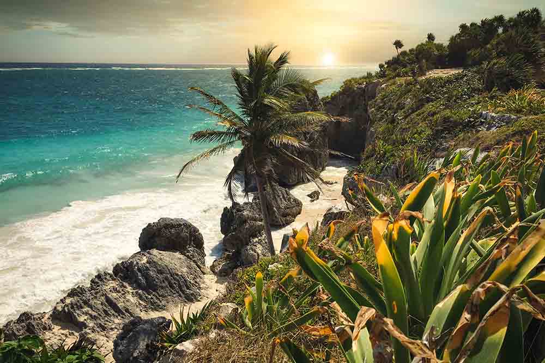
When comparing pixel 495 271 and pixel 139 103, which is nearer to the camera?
pixel 495 271

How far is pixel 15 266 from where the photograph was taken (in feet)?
46.2

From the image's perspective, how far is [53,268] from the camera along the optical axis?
13.8 metres

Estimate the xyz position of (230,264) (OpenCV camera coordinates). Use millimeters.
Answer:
(-1567, 3083, 13242)

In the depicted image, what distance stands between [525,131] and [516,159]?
6093mm

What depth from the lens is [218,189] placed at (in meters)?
23.9

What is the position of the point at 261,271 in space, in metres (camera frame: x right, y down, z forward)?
(-0.18, 1.56, 6.18)

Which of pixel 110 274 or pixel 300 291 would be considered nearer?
pixel 300 291

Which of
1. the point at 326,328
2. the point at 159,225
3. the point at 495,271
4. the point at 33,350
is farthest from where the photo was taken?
the point at 159,225

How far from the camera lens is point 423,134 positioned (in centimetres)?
1542

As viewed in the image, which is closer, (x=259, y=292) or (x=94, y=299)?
(x=259, y=292)

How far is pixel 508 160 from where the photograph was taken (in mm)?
4676

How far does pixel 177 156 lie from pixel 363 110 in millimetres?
18162

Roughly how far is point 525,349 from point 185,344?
11.3ft

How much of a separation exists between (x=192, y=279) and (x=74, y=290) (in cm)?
340

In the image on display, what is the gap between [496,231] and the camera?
3.78 m

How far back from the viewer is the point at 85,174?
28.4 meters

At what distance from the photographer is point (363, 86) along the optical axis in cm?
2989

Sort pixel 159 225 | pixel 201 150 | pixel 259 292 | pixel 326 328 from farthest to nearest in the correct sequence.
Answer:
1. pixel 201 150
2. pixel 159 225
3. pixel 259 292
4. pixel 326 328

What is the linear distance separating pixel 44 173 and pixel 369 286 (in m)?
32.4

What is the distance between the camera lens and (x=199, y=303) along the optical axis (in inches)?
435

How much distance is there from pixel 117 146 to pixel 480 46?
119ft

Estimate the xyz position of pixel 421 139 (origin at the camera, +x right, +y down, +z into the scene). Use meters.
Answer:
(6.31, -1.79, 15.16)
